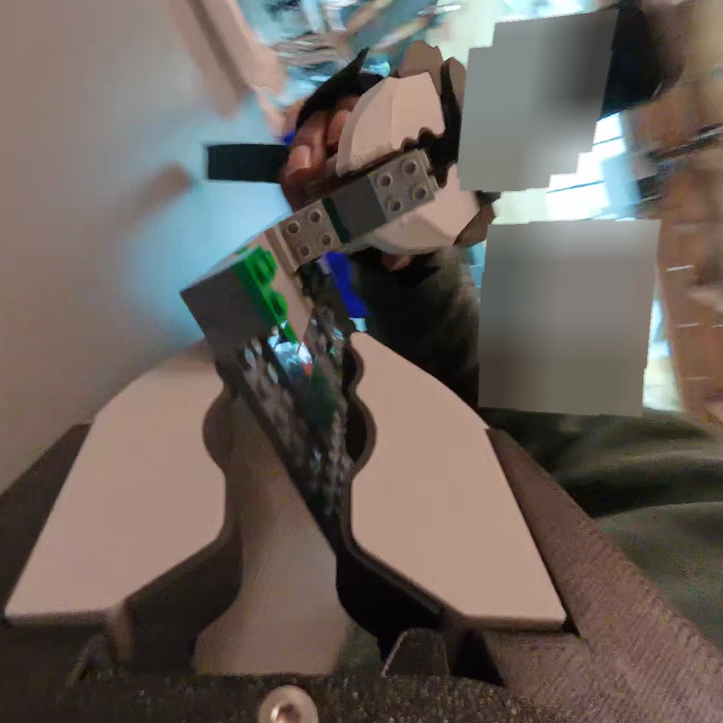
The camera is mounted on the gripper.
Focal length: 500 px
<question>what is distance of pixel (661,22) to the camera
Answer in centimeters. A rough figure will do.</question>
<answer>23 cm.</answer>
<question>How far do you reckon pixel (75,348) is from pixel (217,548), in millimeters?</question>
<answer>121 mm.</answer>
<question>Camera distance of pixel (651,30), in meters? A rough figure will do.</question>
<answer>0.23 m.</answer>
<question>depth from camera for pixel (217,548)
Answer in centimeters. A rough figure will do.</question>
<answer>7 cm.</answer>
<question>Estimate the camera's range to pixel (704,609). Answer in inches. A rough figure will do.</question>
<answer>11 in.</answer>
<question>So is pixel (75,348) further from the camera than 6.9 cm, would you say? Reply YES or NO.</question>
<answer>YES.</answer>
